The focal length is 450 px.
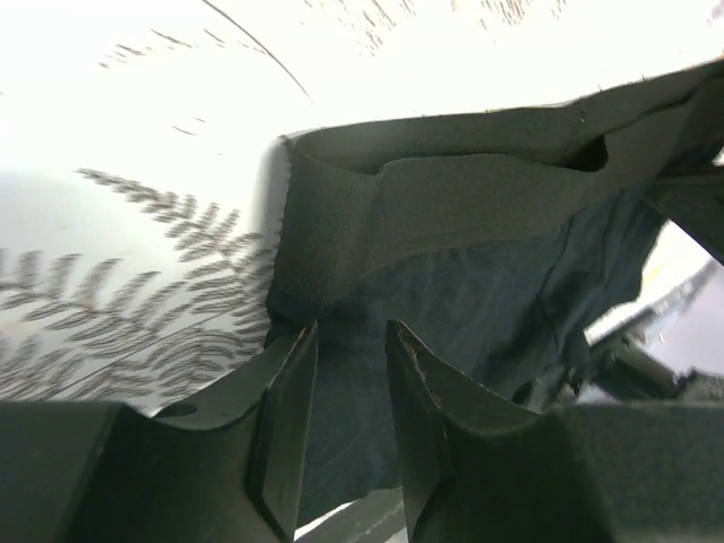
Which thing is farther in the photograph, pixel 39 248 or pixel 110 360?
pixel 110 360

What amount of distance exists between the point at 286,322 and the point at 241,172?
0.05 meters

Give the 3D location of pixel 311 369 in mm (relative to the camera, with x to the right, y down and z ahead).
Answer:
(-13, 29, 137)

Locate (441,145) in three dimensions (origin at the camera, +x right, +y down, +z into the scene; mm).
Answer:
(28, -41, 139)

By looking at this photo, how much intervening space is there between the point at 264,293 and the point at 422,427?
74mm

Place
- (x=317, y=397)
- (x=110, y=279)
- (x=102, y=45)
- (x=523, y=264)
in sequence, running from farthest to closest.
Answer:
(x=523, y=264), (x=317, y=397), (x=110, y=279), (x=102, y=45)

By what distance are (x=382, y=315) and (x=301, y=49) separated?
0.331 feet

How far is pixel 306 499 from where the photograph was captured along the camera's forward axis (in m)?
0.20

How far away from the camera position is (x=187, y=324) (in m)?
0.12

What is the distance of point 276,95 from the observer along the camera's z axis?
100 millimetres

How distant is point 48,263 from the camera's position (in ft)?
0.29

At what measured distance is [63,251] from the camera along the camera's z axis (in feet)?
0.30

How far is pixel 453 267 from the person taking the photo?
7.27 inches

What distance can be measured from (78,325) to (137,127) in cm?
4.8

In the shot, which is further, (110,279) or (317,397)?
(317,397)

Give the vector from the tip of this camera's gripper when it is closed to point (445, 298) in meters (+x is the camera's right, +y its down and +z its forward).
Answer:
(0.041, -0.008, 0.044)

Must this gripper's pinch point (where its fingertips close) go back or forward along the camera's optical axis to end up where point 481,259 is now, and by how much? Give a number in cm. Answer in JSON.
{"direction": "forward", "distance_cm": 4.6}

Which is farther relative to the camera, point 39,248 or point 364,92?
point 364,92

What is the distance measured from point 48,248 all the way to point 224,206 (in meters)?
0.04

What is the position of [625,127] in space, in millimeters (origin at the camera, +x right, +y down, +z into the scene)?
(125, -68, 202)

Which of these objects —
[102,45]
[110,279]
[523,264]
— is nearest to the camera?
[102,45]

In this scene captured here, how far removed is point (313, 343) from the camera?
142 millimetres

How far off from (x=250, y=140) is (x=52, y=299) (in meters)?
0.06

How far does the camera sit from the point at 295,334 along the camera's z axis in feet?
0.41

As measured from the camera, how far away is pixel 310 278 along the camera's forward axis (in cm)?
13.3

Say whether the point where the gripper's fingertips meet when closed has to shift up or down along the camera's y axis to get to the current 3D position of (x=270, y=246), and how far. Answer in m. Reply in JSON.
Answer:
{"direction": "up", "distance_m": 0.026}

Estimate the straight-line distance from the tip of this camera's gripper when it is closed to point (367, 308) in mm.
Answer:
16
